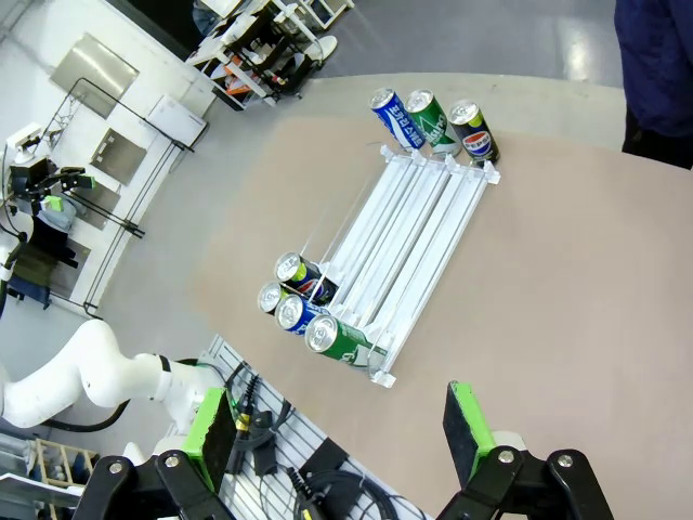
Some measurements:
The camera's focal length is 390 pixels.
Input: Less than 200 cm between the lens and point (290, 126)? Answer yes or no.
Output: yes
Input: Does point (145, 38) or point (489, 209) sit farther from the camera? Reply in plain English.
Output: It would be point (145, 38).
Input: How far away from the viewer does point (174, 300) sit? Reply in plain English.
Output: About 282 cm from the camera.
